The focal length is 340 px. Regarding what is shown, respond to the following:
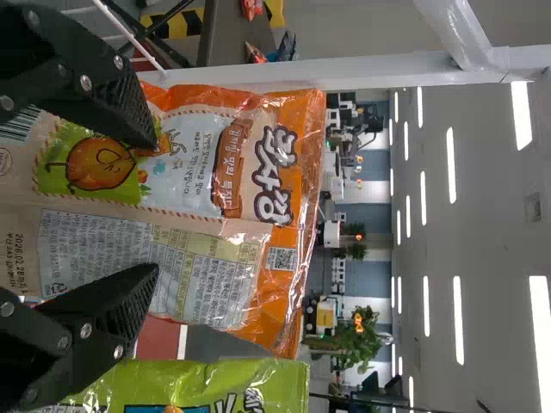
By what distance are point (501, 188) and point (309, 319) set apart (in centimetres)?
482.5

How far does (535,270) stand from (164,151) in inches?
141.30

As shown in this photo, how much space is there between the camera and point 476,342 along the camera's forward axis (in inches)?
159.74

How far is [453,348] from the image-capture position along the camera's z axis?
477.7 cm

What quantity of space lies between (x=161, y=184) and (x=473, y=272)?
15.787ft

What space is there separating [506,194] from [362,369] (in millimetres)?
4882

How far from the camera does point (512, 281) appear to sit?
10.728 feet

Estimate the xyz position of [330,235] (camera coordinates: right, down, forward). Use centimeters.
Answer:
(112.7, 68.6, 755.0)

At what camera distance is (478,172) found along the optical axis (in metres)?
4.132

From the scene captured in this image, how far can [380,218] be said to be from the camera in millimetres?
7718

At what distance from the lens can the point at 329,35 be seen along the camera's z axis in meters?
1.771

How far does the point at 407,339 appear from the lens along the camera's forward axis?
704.9 cm

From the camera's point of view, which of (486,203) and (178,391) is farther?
(486,203)

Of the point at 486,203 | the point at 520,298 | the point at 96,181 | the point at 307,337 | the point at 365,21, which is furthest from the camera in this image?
the point at 307,337

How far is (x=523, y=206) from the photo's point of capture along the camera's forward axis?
10.097 feet

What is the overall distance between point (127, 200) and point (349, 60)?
0.156 m

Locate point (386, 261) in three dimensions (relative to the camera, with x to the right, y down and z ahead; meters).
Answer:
(2.387, 1.290, 7.582)

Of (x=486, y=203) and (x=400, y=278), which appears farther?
(x=400, y=278)

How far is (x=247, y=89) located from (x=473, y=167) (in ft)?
15.642

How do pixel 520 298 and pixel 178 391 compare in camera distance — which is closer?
pixel 178 391

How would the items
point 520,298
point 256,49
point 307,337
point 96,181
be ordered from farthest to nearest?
point 307,337 > point 520,298 > point 256,49 > point 96,181

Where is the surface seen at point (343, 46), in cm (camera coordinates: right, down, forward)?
(34.5, -85.6, 182.6)

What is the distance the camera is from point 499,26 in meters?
1.611
